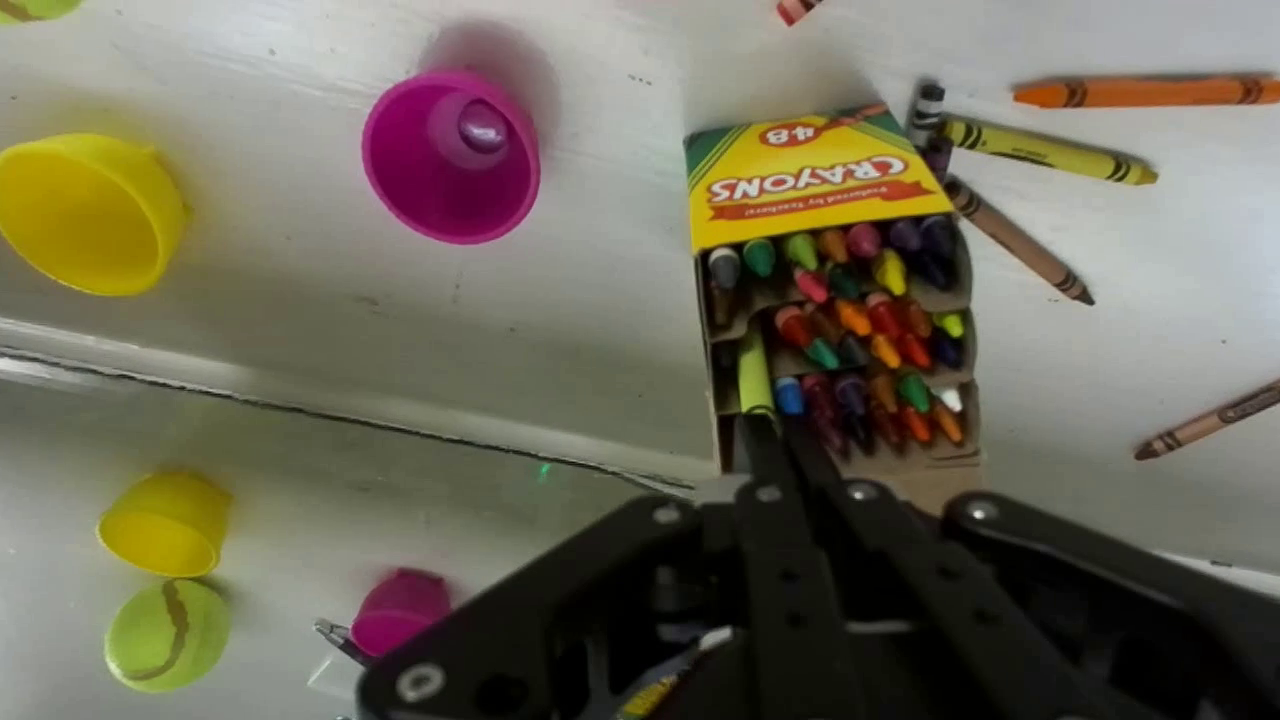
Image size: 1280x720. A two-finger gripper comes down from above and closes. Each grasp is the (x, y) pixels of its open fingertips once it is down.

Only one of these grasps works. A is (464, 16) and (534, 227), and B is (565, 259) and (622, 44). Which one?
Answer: A

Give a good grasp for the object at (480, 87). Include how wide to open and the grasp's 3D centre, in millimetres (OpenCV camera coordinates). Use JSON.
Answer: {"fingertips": [[358, 72], [564, 194]], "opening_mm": 81, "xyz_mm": [-64, -83, 266]}

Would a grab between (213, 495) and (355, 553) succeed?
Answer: No

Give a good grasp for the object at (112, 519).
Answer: [[103, 476], [254, 539]]

